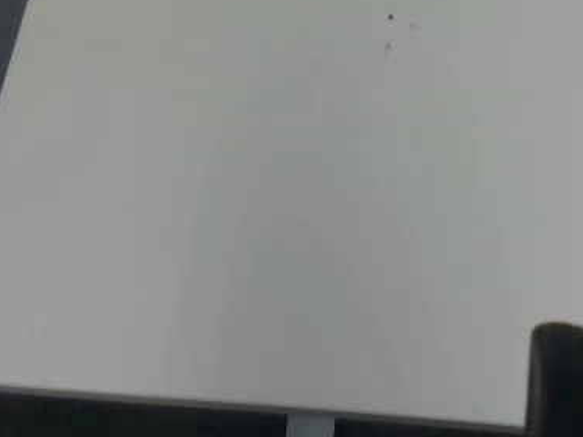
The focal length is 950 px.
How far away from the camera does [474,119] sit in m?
0.516

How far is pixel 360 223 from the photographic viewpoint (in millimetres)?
498

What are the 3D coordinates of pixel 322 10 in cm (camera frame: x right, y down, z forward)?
(1.8, -12.3, 55.7)

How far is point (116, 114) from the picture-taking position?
541 mm

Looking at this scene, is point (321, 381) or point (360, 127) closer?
point (321, 381)

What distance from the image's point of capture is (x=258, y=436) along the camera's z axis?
138.2 centimetres

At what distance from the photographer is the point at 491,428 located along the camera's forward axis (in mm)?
451

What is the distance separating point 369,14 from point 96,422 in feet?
3.323

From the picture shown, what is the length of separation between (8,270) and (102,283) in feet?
0.162

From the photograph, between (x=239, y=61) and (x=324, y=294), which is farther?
(x=239, y=61)

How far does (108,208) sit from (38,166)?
0.048m

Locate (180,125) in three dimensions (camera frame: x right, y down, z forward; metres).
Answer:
(-0.061, -0.051, 0.534)

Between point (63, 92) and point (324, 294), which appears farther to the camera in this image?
point (63, 92)

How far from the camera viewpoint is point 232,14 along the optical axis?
0.562m

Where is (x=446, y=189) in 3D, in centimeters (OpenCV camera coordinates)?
(8.2, -1.5, 50.1)

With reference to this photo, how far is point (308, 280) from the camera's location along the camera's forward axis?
0.488 meters

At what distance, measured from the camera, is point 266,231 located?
50.2 cm

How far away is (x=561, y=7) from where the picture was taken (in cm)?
54.1

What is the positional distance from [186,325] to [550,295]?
0.181 metres

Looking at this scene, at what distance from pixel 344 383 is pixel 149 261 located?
4.71 inches

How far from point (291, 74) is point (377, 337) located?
16.3 centimetres
